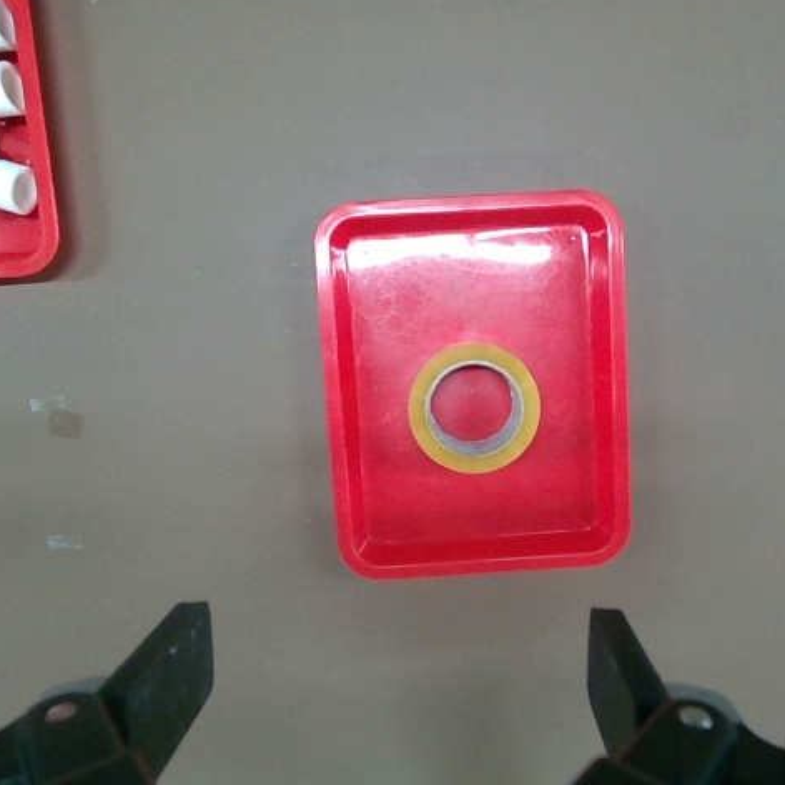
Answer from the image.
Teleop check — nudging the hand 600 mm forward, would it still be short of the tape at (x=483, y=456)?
Nope.
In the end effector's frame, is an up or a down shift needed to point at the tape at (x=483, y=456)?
Down.
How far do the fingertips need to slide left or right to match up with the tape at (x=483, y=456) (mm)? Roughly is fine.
44 mm to the right.
